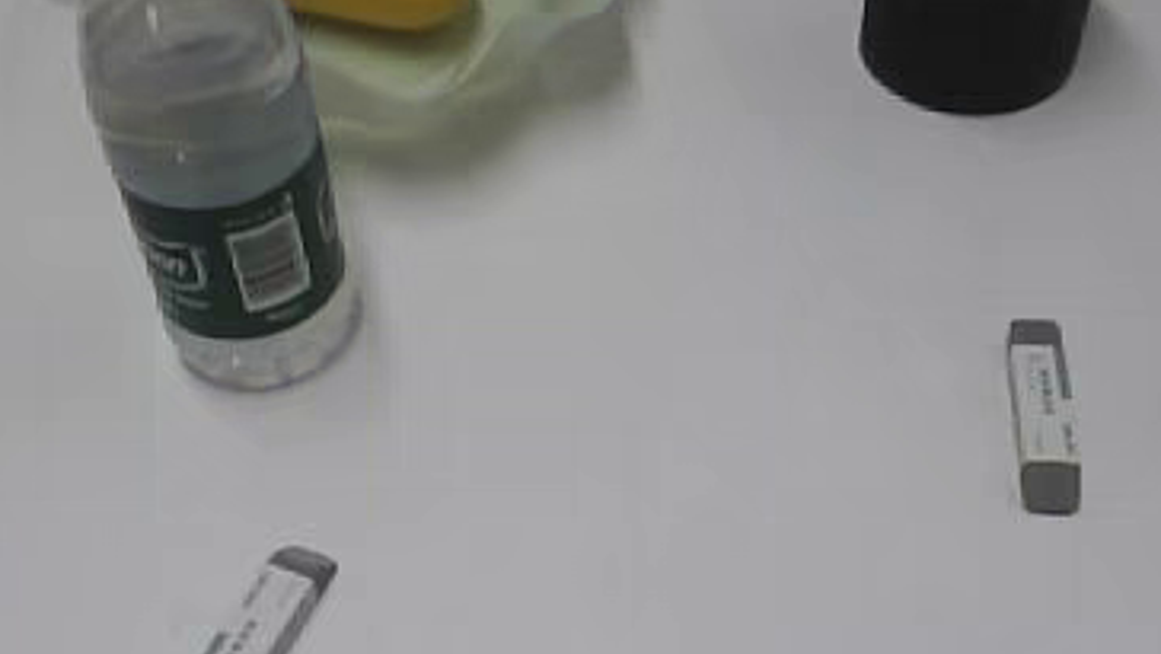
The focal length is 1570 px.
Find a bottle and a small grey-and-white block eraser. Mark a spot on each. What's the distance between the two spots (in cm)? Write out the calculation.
Bottle: pixel (192, 49), depth ≈ 40.0 cm
Small grey-and-white block eraser: pixel (1041, 390), depth ≈ 46.5 cm
Offset across the image ≈ 25.0 cm
Depth offset = 46.5 − 40.0 = 6.5 cm
Distance = √(offset across the image² + depth offset²) = √(25.0² + 6.5²) = 25.8 cm
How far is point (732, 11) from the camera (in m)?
0.600
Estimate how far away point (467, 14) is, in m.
0.597
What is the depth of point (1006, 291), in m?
0.503
